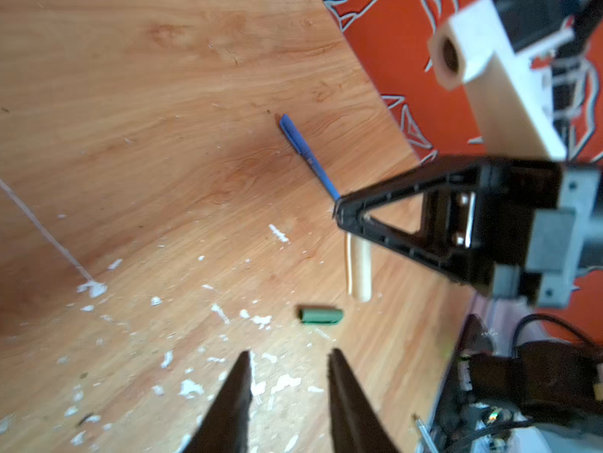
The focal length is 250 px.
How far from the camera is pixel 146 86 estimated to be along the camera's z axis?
0.837ft

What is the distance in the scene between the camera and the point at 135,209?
22.1cm

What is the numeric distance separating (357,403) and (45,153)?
0.905 feet

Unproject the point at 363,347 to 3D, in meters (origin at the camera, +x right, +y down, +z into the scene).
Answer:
(0.075, 0.137, 0.321)

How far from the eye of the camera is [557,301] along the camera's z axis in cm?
12.3

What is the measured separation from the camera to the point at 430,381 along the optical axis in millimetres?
367

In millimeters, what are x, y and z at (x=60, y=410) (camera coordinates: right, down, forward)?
(-162, 115, 165)

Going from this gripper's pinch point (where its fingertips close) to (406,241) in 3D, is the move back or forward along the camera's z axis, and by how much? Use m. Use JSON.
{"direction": "forward", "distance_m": 0.062}

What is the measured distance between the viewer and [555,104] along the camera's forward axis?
14.5cm

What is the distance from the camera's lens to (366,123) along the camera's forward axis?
1.521ft

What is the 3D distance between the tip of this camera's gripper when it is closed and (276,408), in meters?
0.187

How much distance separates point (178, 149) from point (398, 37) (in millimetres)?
515

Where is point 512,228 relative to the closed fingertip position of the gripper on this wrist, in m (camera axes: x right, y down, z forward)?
(0.108, -0.047, 0.033)

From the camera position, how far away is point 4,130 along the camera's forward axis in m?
0.183

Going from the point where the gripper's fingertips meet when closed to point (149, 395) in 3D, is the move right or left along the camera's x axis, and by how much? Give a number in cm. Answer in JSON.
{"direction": "left", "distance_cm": 11.2}

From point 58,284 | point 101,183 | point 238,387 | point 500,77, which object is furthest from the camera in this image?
point 101,183

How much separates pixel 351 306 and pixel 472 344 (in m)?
0.253

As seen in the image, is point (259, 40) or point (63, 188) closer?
point (63, 188)

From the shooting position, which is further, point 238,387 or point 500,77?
point 500,77

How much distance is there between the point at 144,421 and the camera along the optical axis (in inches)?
7.41

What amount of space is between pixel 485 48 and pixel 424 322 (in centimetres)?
35.5

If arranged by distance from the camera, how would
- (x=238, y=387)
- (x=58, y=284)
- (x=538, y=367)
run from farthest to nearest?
1. (x=538, y=367)
2. (x=58, y=284)
3. (x=238, y=387)

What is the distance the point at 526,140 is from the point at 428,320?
322 millimetres

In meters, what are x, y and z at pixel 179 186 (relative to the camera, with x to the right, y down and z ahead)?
(-0.123, -0.038, 0.248)

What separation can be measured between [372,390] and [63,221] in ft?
1.143

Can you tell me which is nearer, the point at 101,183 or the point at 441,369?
the point at 101,183

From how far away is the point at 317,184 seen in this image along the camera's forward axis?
1.160ft
